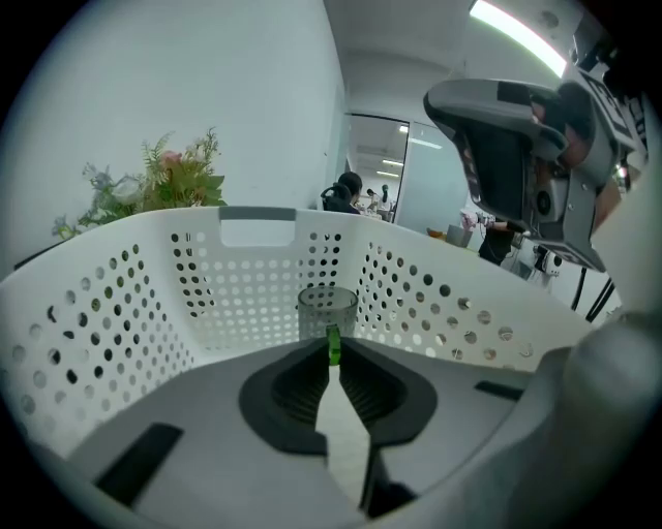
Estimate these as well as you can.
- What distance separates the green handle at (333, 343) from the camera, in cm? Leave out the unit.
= 9.9
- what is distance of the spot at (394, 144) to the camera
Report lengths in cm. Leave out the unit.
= 188.5
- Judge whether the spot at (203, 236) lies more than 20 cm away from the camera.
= No
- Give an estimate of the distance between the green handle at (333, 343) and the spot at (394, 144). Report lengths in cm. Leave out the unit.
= 273.7
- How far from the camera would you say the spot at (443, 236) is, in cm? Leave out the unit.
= 167.4
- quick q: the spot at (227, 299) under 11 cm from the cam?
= No
